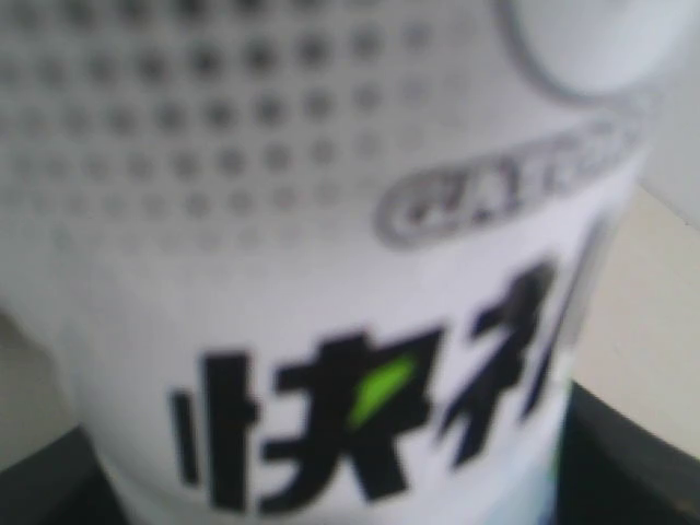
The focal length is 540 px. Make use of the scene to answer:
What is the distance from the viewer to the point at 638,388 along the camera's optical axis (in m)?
0.202

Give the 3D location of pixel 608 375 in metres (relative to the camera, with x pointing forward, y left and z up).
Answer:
(0.202, -0.096, -0.049)

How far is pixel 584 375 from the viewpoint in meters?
0.198

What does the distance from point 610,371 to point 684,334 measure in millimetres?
52

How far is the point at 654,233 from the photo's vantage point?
27.6 centimetres

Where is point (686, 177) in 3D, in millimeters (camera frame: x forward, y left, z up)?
(286, -177, 34)

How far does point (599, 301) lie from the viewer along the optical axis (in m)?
0.229

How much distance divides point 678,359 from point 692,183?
112 mm

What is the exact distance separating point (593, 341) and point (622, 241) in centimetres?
7.6

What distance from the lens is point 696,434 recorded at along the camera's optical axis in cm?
19.5

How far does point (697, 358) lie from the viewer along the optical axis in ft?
0.730

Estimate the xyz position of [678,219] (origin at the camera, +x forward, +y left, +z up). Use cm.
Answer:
(29.1, -17.7, 1.2)

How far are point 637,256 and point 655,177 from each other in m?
0.067

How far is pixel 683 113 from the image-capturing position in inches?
11.04

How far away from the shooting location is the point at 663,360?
216mm

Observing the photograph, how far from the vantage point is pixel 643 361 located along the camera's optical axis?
0.212m
